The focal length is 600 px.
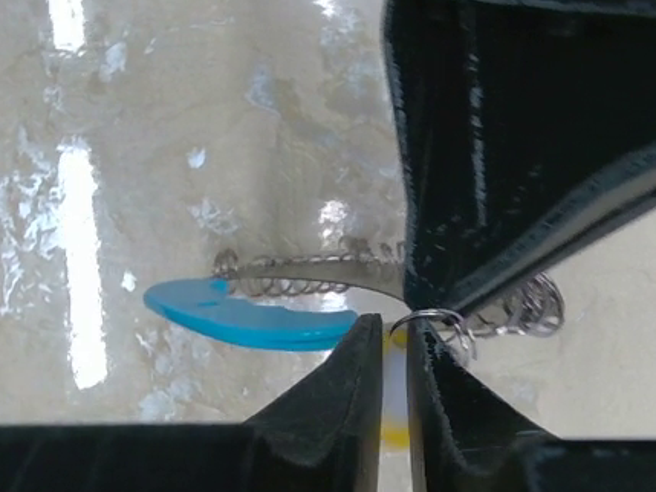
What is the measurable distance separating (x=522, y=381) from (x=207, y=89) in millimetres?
240

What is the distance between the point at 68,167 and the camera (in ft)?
1.00

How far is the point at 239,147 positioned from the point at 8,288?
0.13 meters

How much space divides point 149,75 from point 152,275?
0.324 feet

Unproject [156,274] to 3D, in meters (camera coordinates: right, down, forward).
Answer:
(-0.085, 0.014, 0.314)

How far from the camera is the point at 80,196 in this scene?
30.6 cm

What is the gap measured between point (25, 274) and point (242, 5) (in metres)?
0.17

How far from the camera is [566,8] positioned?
8.5cm

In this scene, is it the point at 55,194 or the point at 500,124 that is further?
the point at 55,194

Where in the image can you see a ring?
(431, 324)

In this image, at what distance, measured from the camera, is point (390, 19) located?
120 mm

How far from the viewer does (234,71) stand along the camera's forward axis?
1.019 feet

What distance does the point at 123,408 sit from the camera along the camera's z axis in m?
0.32

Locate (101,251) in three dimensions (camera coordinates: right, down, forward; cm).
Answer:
(-11.0, 0.3, 30.9)

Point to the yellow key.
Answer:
(395,430)

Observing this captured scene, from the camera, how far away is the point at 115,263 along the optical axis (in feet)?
1.02

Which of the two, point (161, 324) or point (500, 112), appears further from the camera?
point (161, 324)

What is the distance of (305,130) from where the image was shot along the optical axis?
0.32 metres
